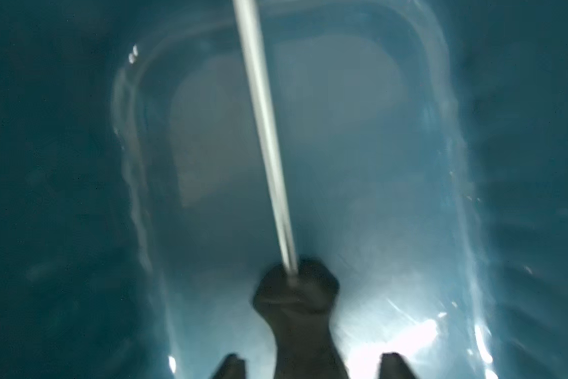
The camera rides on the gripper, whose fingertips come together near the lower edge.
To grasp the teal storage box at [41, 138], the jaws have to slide left.
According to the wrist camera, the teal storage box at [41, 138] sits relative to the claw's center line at 0.052 metres up.
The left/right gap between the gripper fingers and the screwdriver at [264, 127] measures 0.018 metres left.
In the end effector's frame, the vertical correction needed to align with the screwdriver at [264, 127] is 0.045 metres up.
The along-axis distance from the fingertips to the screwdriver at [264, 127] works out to 0.062 metres.
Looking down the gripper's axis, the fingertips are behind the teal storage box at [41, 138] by 0.034 metres.
